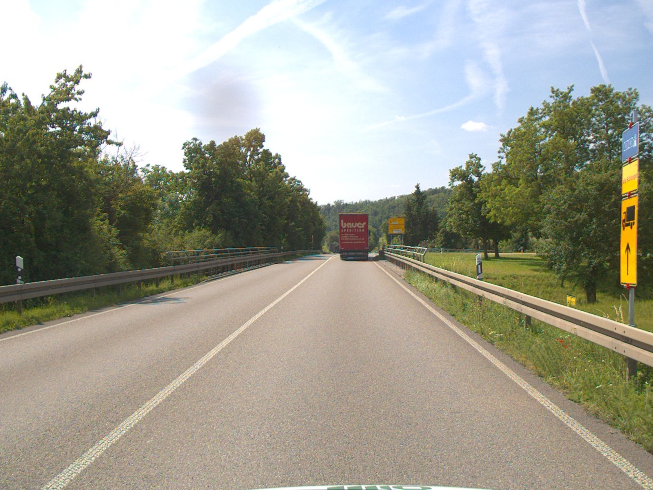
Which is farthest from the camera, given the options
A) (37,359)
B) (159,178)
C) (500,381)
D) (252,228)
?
(159,178)

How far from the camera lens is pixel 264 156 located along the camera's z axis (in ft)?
222

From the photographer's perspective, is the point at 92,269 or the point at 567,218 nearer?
the point at 92,269

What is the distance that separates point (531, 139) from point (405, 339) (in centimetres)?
5368

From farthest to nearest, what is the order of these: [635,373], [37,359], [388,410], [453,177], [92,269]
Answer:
[453,177]
[92,269]
[37,359]
[635,373]
[388,410]

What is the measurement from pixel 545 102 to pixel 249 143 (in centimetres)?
2918

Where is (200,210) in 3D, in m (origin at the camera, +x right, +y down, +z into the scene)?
(-10.92, -2.88, 57.40)

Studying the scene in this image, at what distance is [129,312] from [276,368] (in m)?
8.75

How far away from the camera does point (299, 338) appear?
35.2ft

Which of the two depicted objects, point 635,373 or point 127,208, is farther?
point 127,208

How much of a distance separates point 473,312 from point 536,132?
171 feet

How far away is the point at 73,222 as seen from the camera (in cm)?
2143

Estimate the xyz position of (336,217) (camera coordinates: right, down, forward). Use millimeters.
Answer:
(868, -2286, 56374)

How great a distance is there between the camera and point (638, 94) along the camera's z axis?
6257 cm

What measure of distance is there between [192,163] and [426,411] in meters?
55.0

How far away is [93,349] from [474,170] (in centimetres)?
7095

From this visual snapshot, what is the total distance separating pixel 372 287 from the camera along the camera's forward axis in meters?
23.2

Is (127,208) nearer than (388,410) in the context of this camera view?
No

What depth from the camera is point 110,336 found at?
37.4 feet

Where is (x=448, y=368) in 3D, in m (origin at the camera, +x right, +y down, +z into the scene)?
(1.51, 1.44, 8.08)

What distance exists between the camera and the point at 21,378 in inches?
304

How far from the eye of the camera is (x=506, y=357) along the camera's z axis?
29.4 feet

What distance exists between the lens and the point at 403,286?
944 inches
